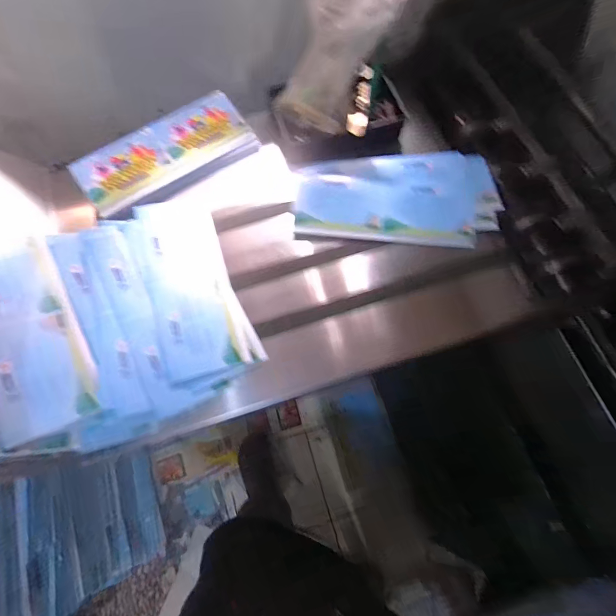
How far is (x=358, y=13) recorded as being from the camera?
1.814ft

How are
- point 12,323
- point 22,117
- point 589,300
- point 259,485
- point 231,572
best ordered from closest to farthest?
1. point 12,323
2. point 231,572
3. point 589,300
4. point 22,117
5. point 259,485

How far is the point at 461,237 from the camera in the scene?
0.619m

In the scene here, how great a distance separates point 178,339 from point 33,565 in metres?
0.512

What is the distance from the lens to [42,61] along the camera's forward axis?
709 millimetres

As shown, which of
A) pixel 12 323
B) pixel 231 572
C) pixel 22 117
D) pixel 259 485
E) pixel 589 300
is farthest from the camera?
pixel 259 485

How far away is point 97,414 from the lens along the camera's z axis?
48.9 centimetres

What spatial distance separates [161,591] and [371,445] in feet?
2.658

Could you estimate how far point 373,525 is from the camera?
123.6 centimetres

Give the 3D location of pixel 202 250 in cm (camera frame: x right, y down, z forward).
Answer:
(-17.4, -9.6, 61.3)

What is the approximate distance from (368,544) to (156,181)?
48.97 inches

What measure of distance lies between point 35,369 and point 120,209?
0.288m

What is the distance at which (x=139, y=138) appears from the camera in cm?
66.4

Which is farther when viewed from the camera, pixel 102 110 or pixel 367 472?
pixel 367 472

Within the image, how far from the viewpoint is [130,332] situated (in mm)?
531

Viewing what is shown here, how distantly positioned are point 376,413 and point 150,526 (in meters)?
0.810

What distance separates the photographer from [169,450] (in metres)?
1.284

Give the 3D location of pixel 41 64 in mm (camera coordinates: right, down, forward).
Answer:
(-511, -468, 711)

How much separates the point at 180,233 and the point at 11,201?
0.282m

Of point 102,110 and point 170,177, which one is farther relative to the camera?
point 102,110

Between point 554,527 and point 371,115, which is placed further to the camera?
point 554,527

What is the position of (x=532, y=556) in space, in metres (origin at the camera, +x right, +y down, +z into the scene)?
(0.523, 0.579, 0.864)

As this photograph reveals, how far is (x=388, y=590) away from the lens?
3.876 feet
